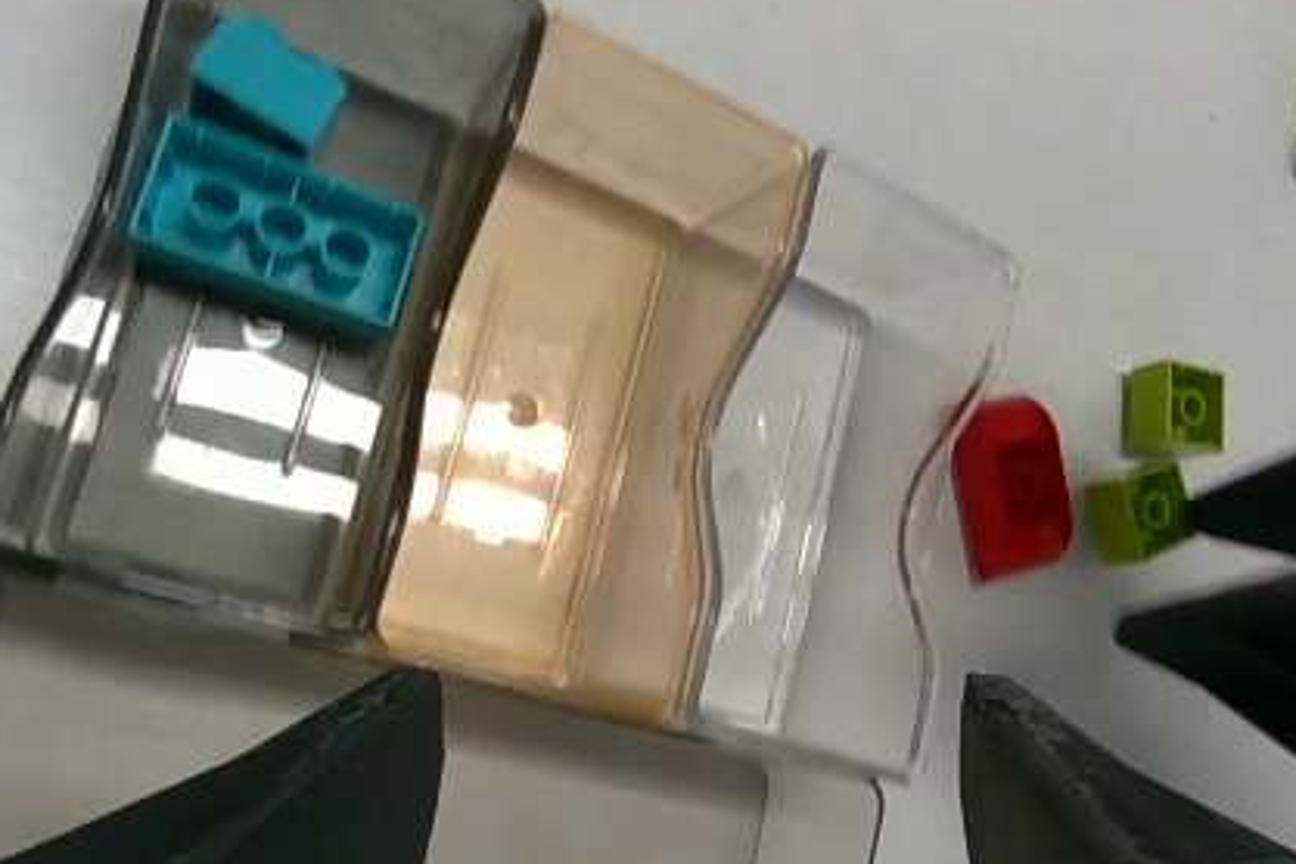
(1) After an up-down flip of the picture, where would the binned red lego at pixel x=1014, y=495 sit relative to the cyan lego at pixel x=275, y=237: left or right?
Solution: right
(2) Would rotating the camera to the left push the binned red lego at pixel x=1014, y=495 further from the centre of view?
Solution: yes
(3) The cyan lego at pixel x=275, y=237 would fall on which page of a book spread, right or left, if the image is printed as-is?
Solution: left
